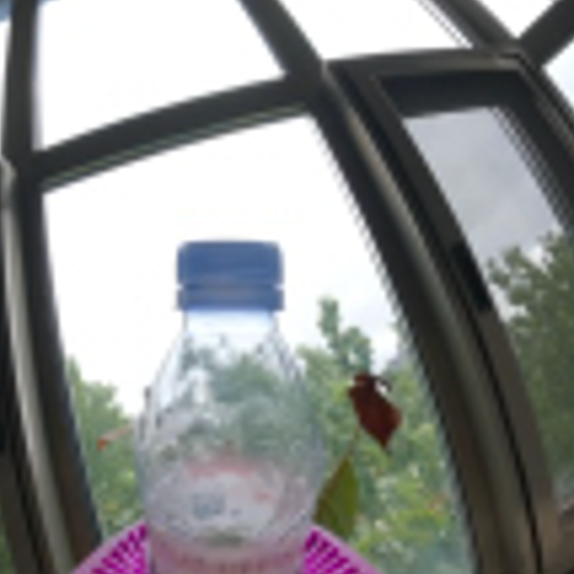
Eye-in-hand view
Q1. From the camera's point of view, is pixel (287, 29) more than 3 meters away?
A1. nope

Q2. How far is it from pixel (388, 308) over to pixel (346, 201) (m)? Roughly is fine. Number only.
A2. 0.24

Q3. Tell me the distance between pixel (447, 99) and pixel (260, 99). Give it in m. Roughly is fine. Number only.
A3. 0.44

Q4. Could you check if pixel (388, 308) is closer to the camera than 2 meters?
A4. yep

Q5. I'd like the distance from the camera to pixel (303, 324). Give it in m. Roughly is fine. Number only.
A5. 0.84

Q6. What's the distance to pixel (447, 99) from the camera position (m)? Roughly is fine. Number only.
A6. 1.00

